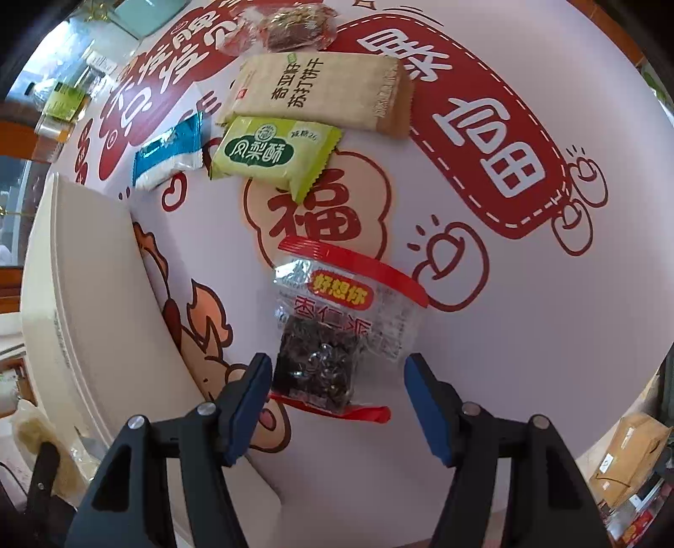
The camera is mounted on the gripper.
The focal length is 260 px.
Query: Tell me the depth offset from the desk at (548, 337) to point (139, 174).
Result: Around 2.9 centimeters.
Query: How far away does the red-edged date snack packet at (337, 333) sit from the point where this was shot?
Result: Around 11.0 centimeters.
Query: How far off is point (215, 256) from whoever took this picture?
Result: Around 14.7 centimeters.
Query: What depth does the camera see point (423, 285) at?
Result: Around 12.5 centimeters.
